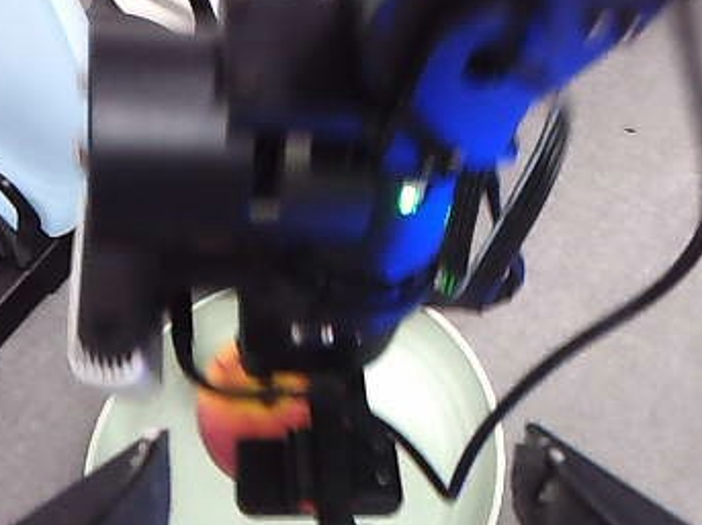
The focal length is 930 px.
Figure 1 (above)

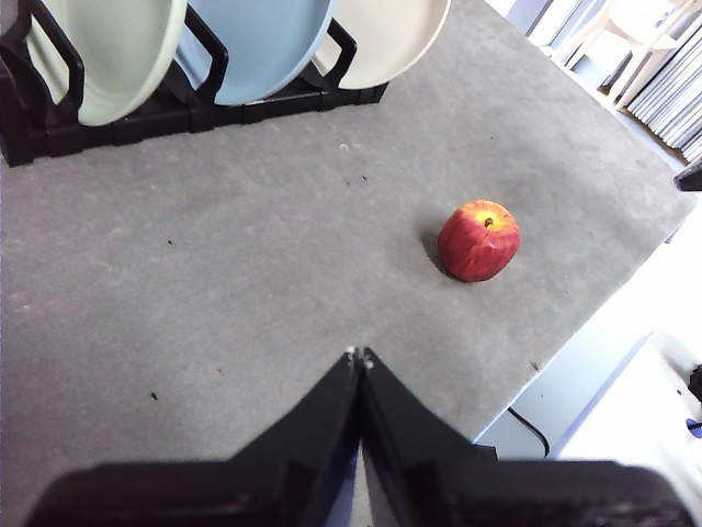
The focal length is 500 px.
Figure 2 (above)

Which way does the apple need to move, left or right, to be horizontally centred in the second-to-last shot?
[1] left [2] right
[2]
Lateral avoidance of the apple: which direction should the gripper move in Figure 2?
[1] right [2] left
[2]
